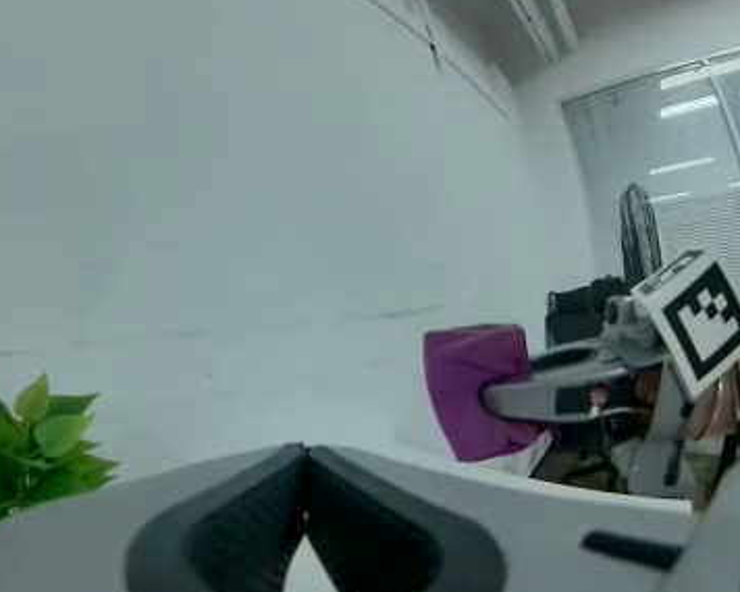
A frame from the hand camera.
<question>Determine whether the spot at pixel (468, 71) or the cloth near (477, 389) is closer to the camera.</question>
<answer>The cloth near (477, 389)</answer>
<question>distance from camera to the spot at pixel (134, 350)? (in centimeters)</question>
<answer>34.4 centimetres</answer>
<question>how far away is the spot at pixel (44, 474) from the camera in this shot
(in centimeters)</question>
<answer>14.8 centimetres</answer>
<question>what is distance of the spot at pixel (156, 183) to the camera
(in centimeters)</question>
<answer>37.7 centimetres</answer>
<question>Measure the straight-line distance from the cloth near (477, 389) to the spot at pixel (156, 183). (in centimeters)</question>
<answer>47.8 centimetres</answer>
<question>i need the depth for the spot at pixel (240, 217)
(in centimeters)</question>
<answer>47.7 centimetres</answer>
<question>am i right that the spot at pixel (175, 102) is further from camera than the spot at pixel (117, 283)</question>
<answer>Yes</answer>
